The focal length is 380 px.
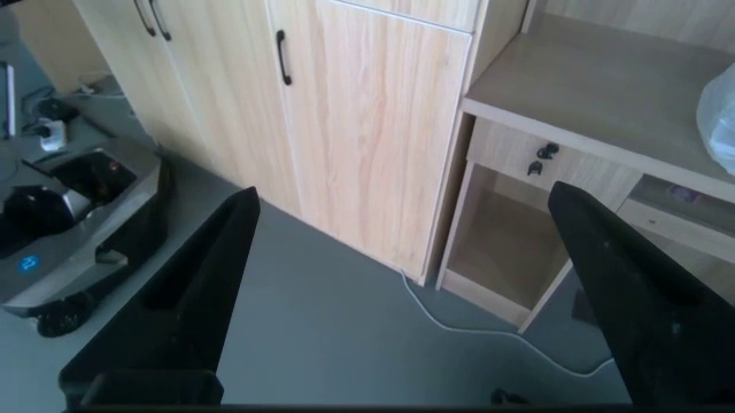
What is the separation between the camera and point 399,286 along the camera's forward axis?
1.20 metres

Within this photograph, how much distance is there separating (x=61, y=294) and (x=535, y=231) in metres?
1.33

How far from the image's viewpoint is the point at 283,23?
80.1 cm

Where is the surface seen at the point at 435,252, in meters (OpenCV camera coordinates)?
(0.204, 0.115, 1.079)

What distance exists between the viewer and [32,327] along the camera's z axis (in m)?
1.08

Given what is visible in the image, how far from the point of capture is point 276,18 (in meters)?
0.80

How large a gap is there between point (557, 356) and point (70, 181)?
1548mm

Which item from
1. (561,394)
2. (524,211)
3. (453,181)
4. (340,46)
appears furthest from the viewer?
(524,211)

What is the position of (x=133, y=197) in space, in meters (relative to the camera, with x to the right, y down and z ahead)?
(-0.676, -0.044, 1.116)

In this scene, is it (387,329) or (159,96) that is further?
(159,96)

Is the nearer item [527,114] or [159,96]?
[527,114]

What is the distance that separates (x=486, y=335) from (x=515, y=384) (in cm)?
14.5

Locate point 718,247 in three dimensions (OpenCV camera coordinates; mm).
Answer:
(601, 58, 639)

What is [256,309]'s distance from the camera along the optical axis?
1.14m

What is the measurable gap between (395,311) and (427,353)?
0.498 feet

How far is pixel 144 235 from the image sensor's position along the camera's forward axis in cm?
116.8

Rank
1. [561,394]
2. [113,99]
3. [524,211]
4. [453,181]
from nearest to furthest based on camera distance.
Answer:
1. [453,181]
2. [561,394]
3. [524,211]
4. [113,99]

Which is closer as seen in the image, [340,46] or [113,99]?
[340,46]

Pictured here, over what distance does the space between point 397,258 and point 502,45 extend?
0.63 metres

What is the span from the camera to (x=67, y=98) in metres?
1.74

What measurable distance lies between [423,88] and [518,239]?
0.65 meters

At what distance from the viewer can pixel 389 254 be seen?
3.747 feet

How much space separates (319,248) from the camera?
50.23 inches
